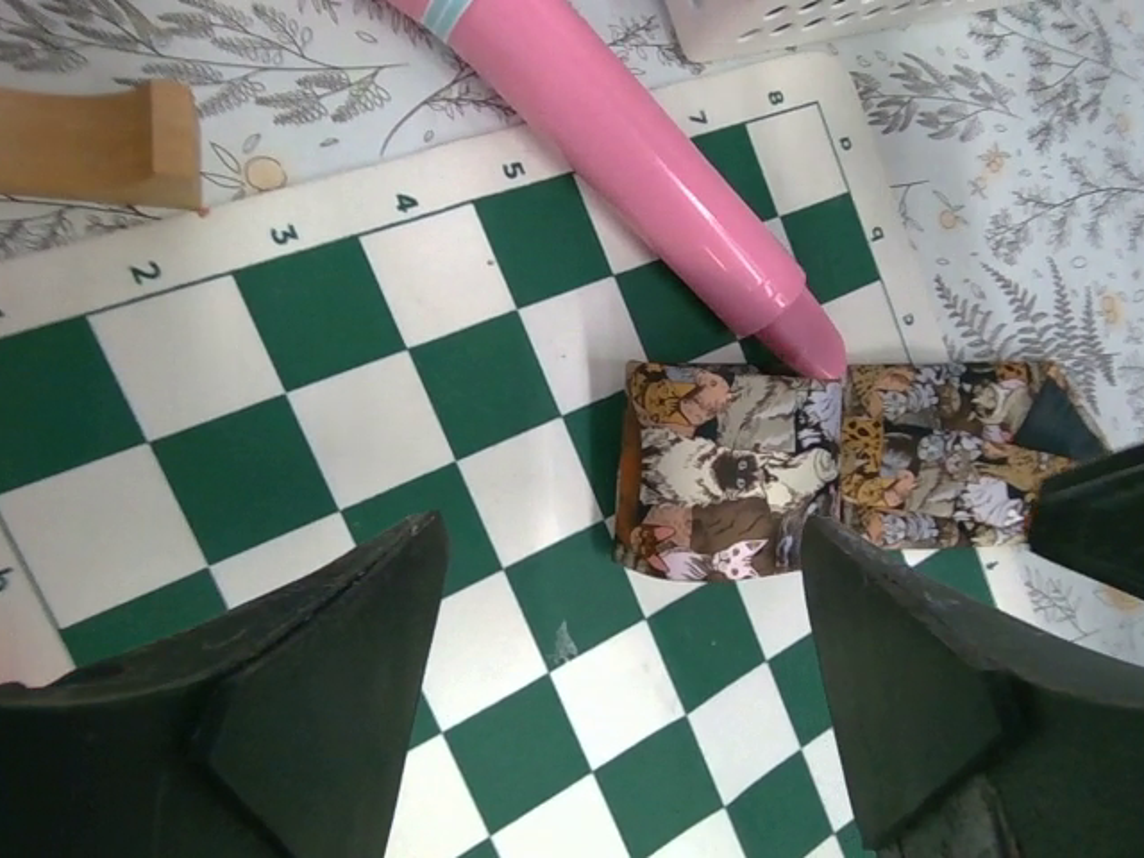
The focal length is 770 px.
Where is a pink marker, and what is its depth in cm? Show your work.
Position in the image: (526, 40)
Edges: (606, 199), (677, 125)
Span in pixels = sqrt((677 - 606)^2 + (199 - 125)^2) = 103 px
True span: about 3.1 cm
Distance from the camera = focal length * true span / span in pixels = 770 * 3.1 / 103 = 23.2 cm
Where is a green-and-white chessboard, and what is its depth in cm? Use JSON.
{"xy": [179, 397], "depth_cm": 20.8}
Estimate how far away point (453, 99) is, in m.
0.24
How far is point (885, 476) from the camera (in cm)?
29.0
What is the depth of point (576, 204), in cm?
25.7
